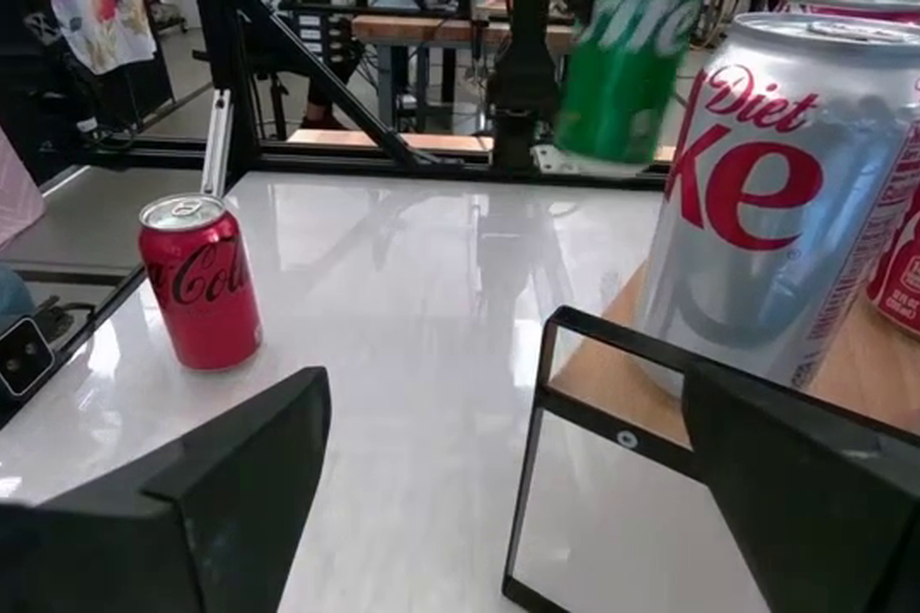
Operator: To center the green can at (634, 40) on the gripper's axis, what sideways and vertical motion is required?
Robot: right by 8.4 cm, then up by 8.9 cm
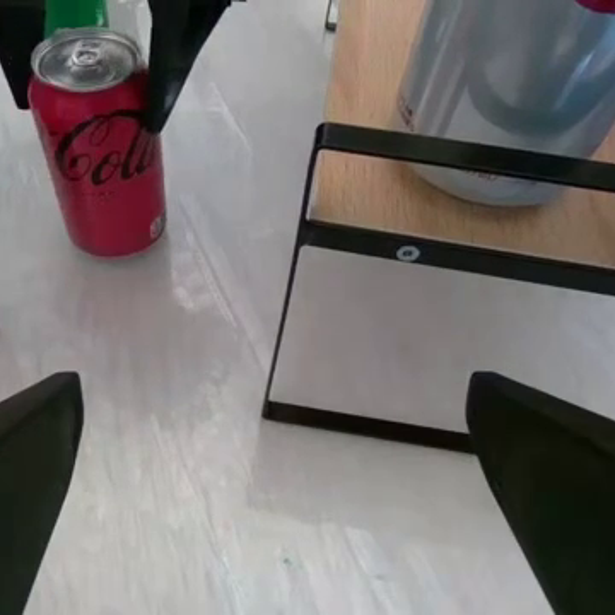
Operator: To center the black frame rail on the gripper's axis, what sideways and vertical motion is required?
Robot: right by 2.0 cm, then up by 4.6 cm
